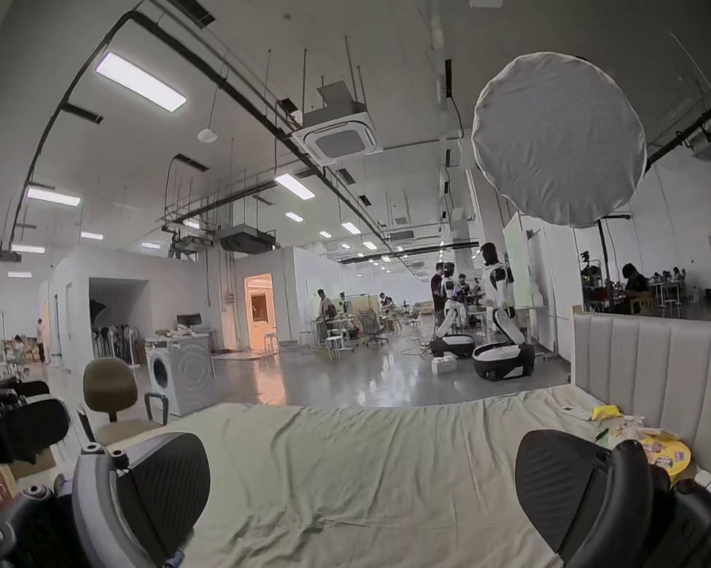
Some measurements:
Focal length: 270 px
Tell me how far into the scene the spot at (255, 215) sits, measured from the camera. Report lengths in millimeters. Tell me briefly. The spot at (255, 215) is at a depth of 7978 mm.
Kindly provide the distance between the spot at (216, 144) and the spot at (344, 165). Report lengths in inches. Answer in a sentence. The segment joining the spot at (216, 144) and the spot at (344, 165) has a length of 143.7 in.
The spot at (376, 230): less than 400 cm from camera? No.
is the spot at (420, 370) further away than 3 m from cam Yes.
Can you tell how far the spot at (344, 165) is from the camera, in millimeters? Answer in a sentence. Along the camera's viewing axis, the spot at (344, 165) is 7623 mm out.
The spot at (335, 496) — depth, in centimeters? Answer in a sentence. In camera coordinates, the spot at (335, 496) has a depth of 55.6 cm.
